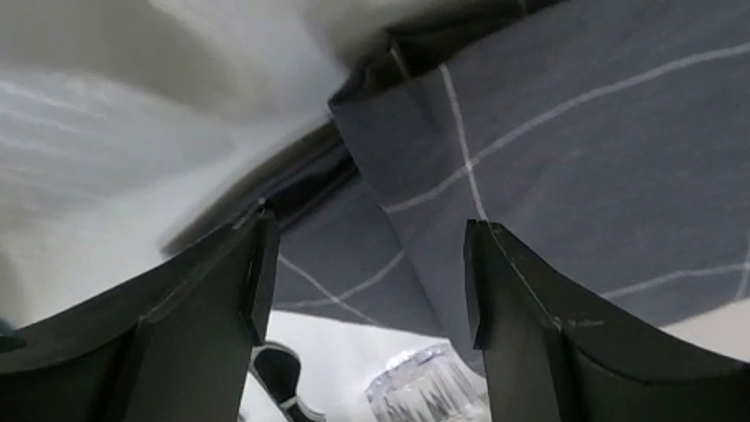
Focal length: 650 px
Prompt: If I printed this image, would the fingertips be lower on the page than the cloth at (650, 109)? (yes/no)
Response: Yes

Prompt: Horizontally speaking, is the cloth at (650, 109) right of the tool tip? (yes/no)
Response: Yes

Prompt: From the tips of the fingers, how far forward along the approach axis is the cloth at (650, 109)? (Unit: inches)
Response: 1.7

